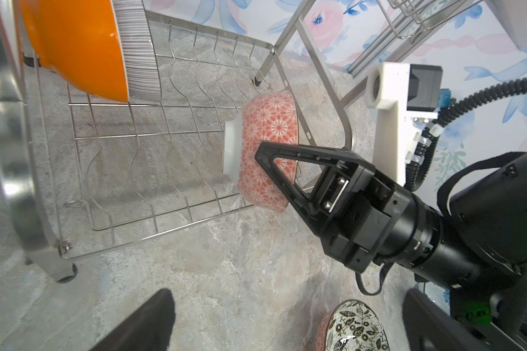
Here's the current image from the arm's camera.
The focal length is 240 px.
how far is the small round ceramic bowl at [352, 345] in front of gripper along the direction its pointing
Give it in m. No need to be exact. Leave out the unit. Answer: 0.13
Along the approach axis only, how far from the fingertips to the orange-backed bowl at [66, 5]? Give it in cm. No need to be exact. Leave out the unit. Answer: 15
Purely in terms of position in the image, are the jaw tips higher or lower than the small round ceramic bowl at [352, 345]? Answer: higher
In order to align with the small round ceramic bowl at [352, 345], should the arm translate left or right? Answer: right
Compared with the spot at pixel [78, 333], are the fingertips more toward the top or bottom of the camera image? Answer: top
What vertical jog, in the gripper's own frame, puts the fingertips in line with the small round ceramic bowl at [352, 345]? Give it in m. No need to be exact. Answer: 0.29 down
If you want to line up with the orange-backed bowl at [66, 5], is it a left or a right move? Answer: left
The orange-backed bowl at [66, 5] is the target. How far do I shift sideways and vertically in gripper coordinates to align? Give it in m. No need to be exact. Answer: 0.17 left, 0.11 up
